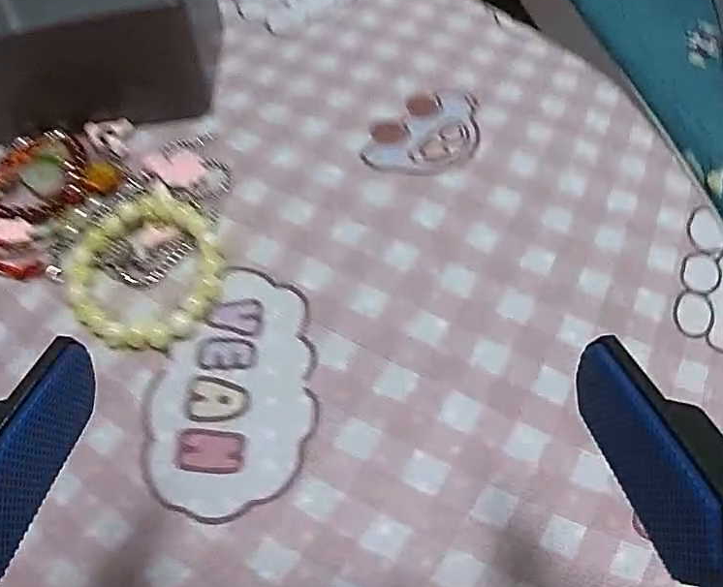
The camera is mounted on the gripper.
> Along the viewing direction, how far away is the box at (x=90, y=53)? (in mm) A rough figure will do.
245
> By what amount is the point at (x=284, y=264) deeper than the point at (x=570, y=573)? (in mm) A rough figure will do.
73
> Depth reading at the point at (x=50, y=501)? (in mm) A rough figure will do.
177
> What's the as-the-crow-flies distance from the point at (x=209, y=288) to the box at (x=90, y=53)? (in mm) A rough figure will do.
132
> what is distance of the point at (x=362, y=4) to the camera
(in mm) A rough figure will do.
338
> Depth to the point at (x=146, y=192), please. (in mm) A rough figure will do.
256
> In this image, which is closer: the point at (x=209, y=288) or the point at (x=282, y=23)?
point at (x=209, y=288)
